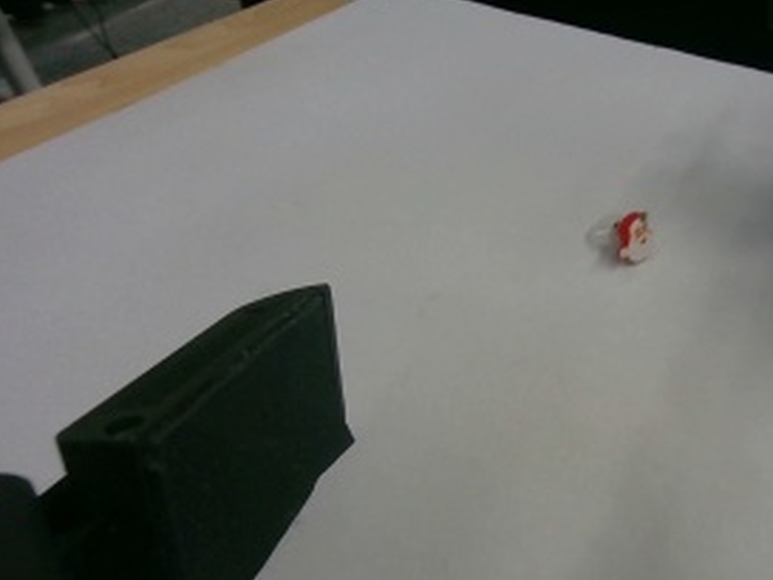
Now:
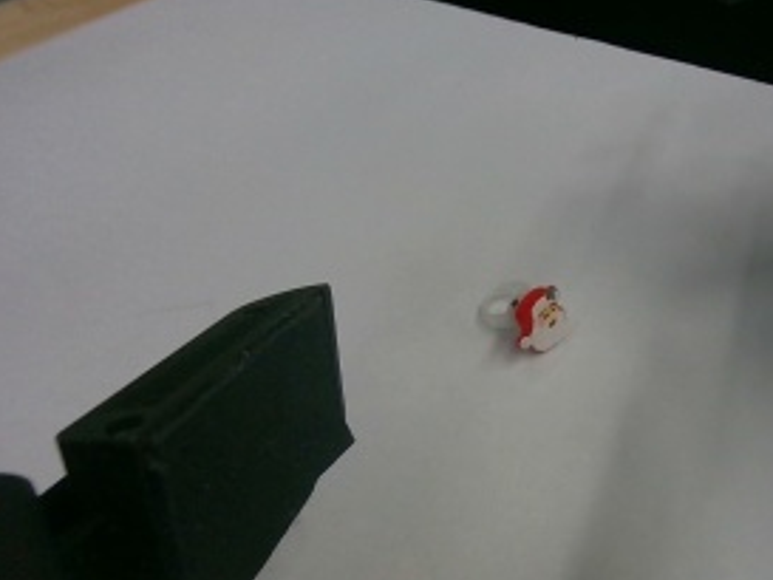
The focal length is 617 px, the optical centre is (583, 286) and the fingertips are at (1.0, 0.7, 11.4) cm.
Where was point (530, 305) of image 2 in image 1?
[628, 225]
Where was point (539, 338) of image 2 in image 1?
[634, 250]
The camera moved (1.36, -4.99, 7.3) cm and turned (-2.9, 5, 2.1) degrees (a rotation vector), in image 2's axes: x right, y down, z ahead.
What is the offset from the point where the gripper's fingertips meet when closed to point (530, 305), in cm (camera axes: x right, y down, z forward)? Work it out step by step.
Match in image 1: (628, 225)
Lens distortion: small
Corrected for the turn = (628, 225) rotated by (2.9, -5, -2.1) degrees = (571, 193)
Parallax in y = 193 - 305 = -112 px
Pixels from centre = 193 - 286 = -93 px
Depth = (focal length × move down - pixels from centre × move ahead) / parallax = (617 × (-4.99) - (-93) × 7.3) / (-112) = (-3078.83 - (-678.9)) / (-112) = -2399.93 / (-112) = 21.4 cm
Right of the camera = (x - centre x) × depth / focal length = (530 - 583) × 21.4 / 617 = -1.8 cm
Down from the camera = (y - centre y) × depth / focal length = (305 - 286) × 21.4 / 617 = 0.7 cm
From the fingertips = (right, down, depth) - fingertips = (-1.8, 0.7, 21.4) - (1.0, 0.7, 11.4) = (-2.8, 0.0, 10.0) cm
Would closing now pinch that exact spot? no
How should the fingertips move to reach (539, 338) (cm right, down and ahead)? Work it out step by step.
Match in image 1: (634, 250)
Lens distortion: small
Corrected for the turn = (634, 250) rotated by (2.9, -5, -2.1) degrees = (578, 218)
Parallax in y = 218 - 338 = -120 px
Pixels from centre = 218 - 286 = -68 px
Depth = (focal length × move down - pixels from centre × move ahead) / parallax = (617 × (-4.99) - (-68) × 7.3) / (-120) = (-3078.83 - (-496.4)) / (-120) = -2582.43 / (-120) = 21.5 cm
Right of the camera = (x - centre x) × depth / focal length = (539 - 583) × 21.5 / 617 = -1.5 cm
Down from the camera = (y - centre y) × depth / focal length = (338 - 286) × 21.5 / 617 = 1.8 cm
From the fingertips = (right, down, depth) - fingertips = (-1.5, 1.8, 21.5) - (1.0, 0.7, 11.4) = (-2.5, 1.1, 10.1) cm
Would closing now pinch that exact spot? no
